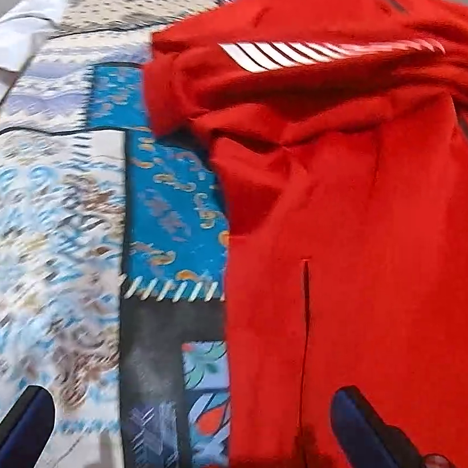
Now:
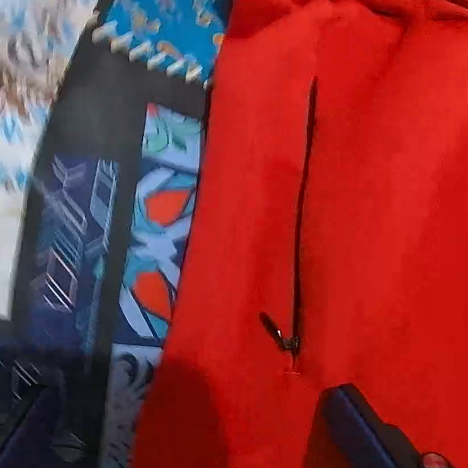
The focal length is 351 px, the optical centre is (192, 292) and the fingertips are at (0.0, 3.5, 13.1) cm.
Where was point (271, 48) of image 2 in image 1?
[263, 240]
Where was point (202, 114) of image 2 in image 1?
[224, 332]
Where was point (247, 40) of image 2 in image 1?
[244, 238]
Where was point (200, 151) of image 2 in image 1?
[228, 369]
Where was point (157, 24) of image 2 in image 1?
[172, 256]
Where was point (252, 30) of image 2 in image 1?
[246, 225]
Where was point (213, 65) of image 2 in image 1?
[224, 277]
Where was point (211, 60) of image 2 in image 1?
[222, 269]
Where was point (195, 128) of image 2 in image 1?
[221, 350]
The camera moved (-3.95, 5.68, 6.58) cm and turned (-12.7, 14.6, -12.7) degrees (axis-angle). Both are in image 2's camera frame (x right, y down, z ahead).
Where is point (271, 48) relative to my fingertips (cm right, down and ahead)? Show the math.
Same point in image 1: (263, 240)
Lens distortion: too large to triangulate
Depth ≈ 13.9 cm
Right of the camera ≈ 3.9 cm
Down from the camera ≈ -12.0 cm
Offset = (right, down, depth) − fingertips = (3.9, -12.0, 13.9) − (0.0, 3.5, 13.1) = (3.9, -15.5, 0.8) cm
If I closed now, would that point be between the fingertips? no
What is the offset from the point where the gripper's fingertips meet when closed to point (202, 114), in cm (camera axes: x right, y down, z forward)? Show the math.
Same point in image 1: (224, 332)
Lens distortion: too large to triangulate
Depth ≈ 14.4 cm
Right of the camera ≈ 0.5 cm
Down from the camera ≈ -8.1 cm
Offset = (right, down, depth) − fingertips = (0.5, -8.1, 14.4) − (0.0, 3.5, 13.1) = (0.5, -11.6, 1.3) cm
If I closed now, would that point be between the fingertips? no
